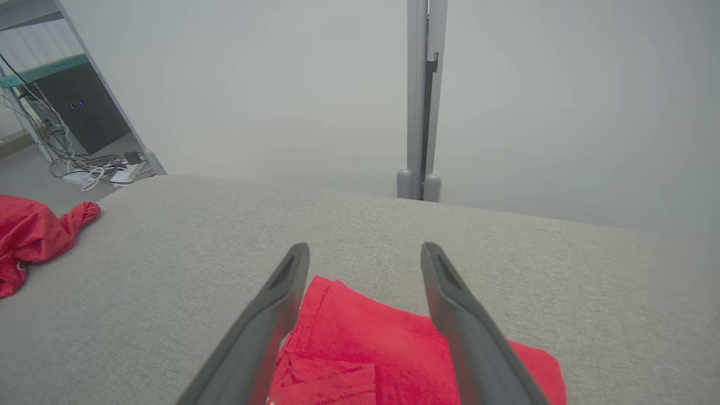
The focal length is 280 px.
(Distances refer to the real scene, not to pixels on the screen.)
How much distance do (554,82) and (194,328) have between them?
64.9 centimetres

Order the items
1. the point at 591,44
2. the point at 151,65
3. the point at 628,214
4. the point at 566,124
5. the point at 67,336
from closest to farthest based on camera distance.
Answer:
1. the point at 67,336
2. the point at 591,44
3. the point at 566,124
4. the point at 628,214
5. the point at 151,65

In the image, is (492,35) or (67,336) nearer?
(67,336)

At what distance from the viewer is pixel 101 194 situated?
1298 mm

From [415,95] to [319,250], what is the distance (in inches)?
16.97

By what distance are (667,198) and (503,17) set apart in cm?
47.4

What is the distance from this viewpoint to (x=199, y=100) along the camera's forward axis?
0.78m

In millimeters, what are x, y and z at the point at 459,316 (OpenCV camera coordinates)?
(27, 24, 74)

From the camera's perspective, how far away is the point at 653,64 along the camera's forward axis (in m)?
0.41

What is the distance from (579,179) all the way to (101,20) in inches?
49.41

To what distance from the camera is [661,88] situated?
16.72 inches

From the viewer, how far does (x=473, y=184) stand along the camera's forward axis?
0.66 meters

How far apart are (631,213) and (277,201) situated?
71.2cm

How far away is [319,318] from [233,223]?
23.7 cm

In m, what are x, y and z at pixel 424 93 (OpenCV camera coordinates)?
(0.135, -0.281, 0.586)

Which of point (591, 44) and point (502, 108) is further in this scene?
point (502, 108)

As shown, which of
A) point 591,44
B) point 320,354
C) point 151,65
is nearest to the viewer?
point 320,354

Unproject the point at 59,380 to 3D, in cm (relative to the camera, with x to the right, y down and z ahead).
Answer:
(-28.3, 14.5, 24.4)

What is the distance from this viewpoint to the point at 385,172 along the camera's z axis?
29.00 inches

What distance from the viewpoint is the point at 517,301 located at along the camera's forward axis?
10.33 inches

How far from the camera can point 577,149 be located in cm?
52.8

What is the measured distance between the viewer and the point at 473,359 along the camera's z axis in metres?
0.06
